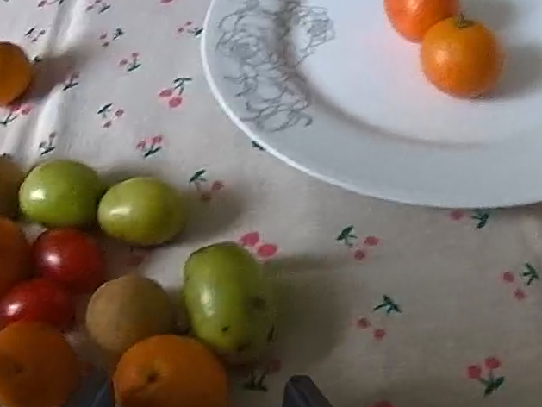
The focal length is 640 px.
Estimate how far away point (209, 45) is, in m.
0.259
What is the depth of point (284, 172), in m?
0.228
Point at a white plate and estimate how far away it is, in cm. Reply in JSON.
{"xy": [306, 62], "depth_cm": 25.3}
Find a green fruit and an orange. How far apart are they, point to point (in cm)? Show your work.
Green fruit: at (143, 209), depth ≈ 21.6 cm
Orange: at (167, 381), depth ≈ 16.8 cm
Difference in the image plane ≈ 4.9 cm
Depth difference = 21.6 − 16.8 = 4.8 cm
Total distance = √(difference in the image plane² + depth difference²) = √(4.9² + 4.8²) = 6.9 cm
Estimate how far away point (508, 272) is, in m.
0.181
